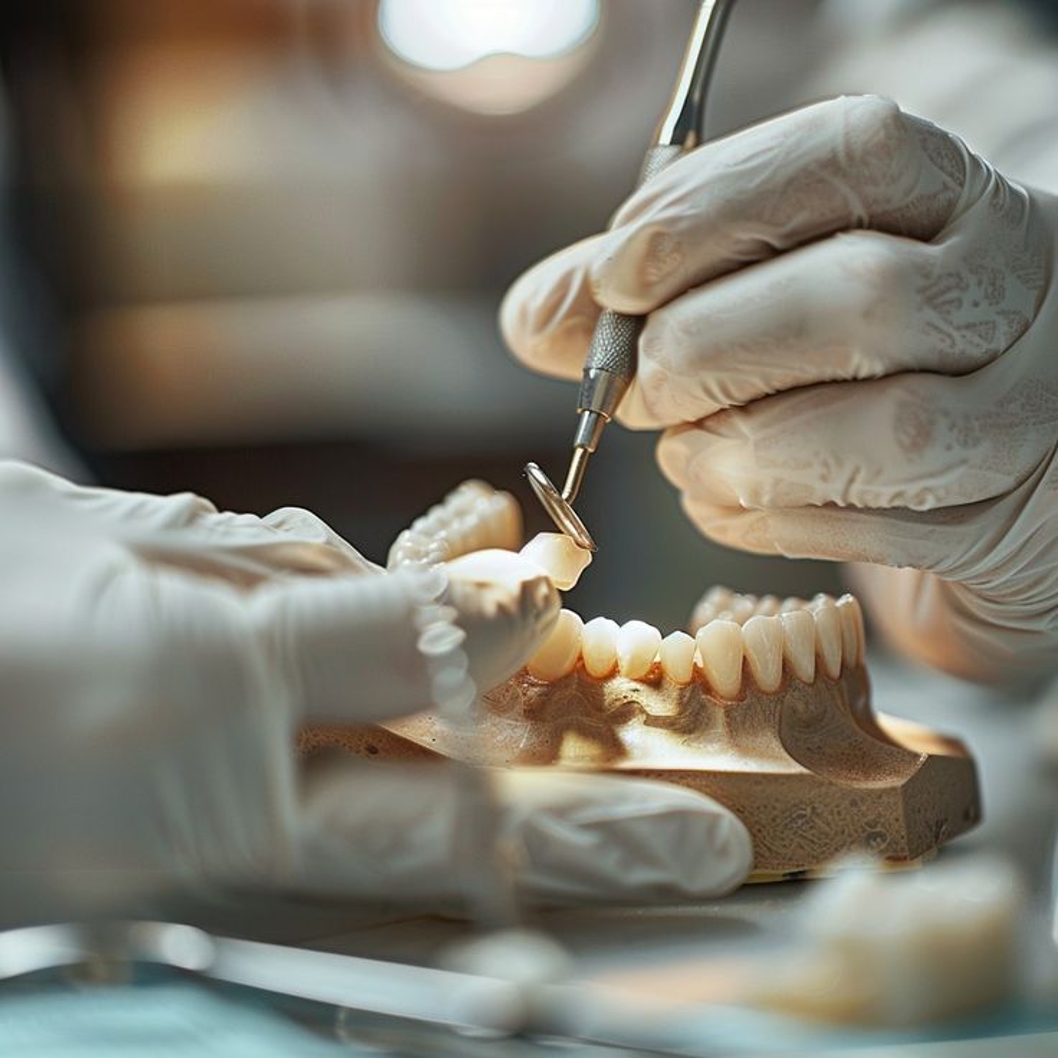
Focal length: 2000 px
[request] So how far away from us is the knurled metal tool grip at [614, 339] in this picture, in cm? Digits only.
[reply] 26.3
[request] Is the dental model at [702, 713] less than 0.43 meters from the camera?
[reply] yes
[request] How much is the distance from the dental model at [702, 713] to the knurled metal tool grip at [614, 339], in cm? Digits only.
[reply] 5.9
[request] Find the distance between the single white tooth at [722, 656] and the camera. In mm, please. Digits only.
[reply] 230
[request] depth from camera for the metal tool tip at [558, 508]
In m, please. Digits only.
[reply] 0.251
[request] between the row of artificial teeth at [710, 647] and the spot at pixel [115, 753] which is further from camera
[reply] row of artificial teeth at [710, 647]
